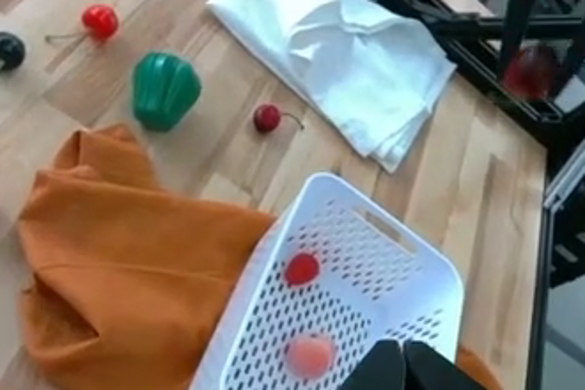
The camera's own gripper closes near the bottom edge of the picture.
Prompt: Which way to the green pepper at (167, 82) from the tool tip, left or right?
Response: The green pepper at (167, 82) is positioned to the gripper's left.

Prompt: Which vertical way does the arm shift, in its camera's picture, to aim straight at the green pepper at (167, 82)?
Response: To point right at the green pepper at (167, 82), the image-frame shift for the gripper is up.

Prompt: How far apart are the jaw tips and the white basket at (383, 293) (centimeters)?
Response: From the end effector fingertips to the white basket at (383, 293) it is 36.7 cm.

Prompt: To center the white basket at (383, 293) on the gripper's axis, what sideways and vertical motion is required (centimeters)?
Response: To line the gripper up with the white basket at (383, 293) in its own frame, it should move 1.0 cm to the right and 12.5 cm down.

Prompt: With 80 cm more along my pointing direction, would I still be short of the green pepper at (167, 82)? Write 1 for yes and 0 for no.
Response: 0

